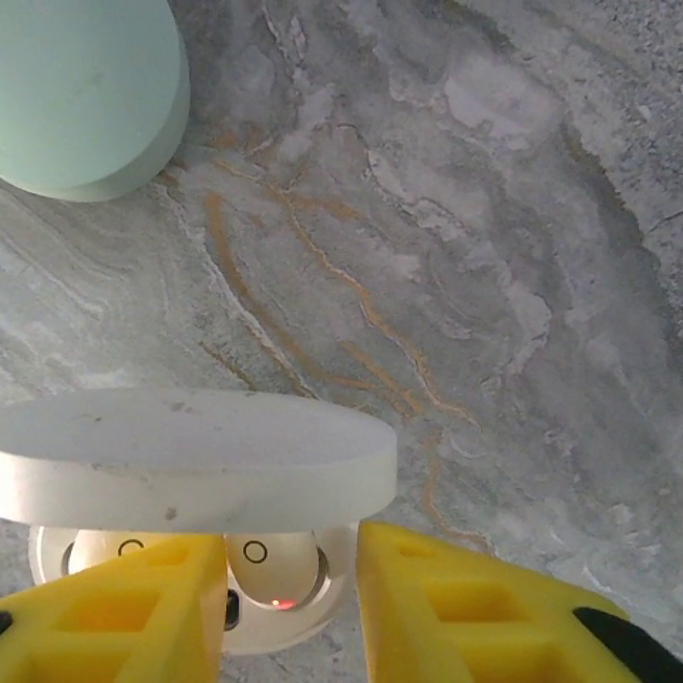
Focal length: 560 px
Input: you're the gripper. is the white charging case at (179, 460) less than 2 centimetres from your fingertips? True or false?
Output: false
